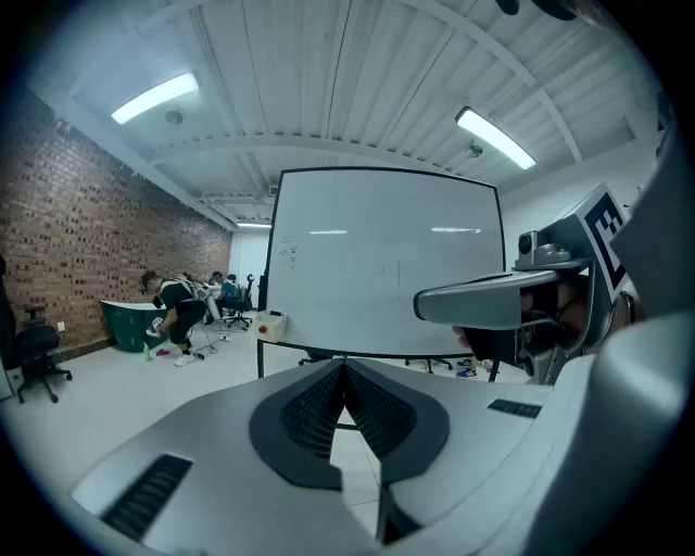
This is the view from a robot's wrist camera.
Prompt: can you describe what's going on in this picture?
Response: it's a wide fisheye view of a bright indoor room, with grey gripper jaws up close at the bottom. someone is bending over on the left near the wall, and a few more people are further back. another gripper-like device with a small camera on it is on the right.

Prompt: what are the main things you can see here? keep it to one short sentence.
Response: a whiteboard, gripper parts, a green tub, office chairs, people, ceiling lights and a brick wall.

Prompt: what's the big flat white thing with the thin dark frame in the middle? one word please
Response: whiteboard

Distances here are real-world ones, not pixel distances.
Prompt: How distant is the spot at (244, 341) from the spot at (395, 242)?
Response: 2854 millimeters

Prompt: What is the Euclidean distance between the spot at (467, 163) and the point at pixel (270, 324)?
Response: 3317 millimeters

